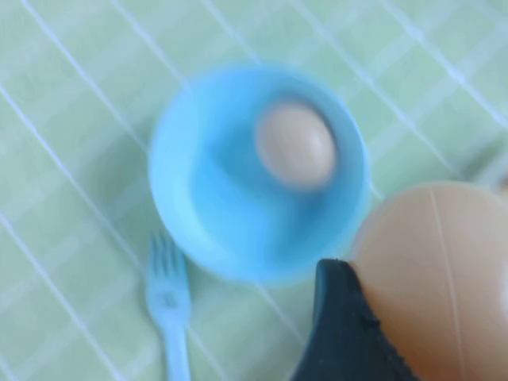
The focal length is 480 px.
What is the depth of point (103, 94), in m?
0.333
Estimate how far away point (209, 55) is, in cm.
34.0
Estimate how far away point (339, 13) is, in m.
0.348
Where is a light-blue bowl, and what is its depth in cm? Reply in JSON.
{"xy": [248, 228], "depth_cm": 30.6}
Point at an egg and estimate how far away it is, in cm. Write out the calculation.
Location: (295, 143)
Edge pixels: (265, 114), (329, 178)
Size in the image = sqrt((329 - 265)^2 + (178 - 114)^2) = 91 px
Actual size ≈ 5.4 cm
Distance from the camera = focal length * actual size / size in the image = 480 * 5.4 / 91 = 28.5 cm
